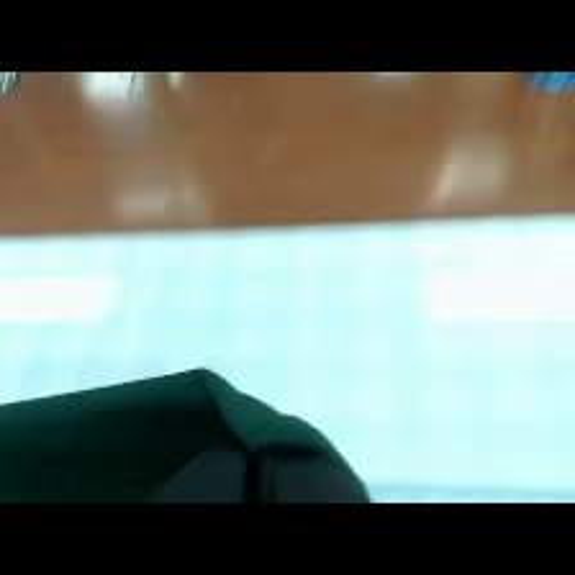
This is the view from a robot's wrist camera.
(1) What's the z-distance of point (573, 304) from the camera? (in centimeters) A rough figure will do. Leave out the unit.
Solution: 67
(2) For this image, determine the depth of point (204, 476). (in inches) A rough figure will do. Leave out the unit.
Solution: 6
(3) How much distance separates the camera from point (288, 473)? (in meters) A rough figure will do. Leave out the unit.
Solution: 0.15
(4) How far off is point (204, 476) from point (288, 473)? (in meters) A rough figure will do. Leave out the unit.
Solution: 0.02
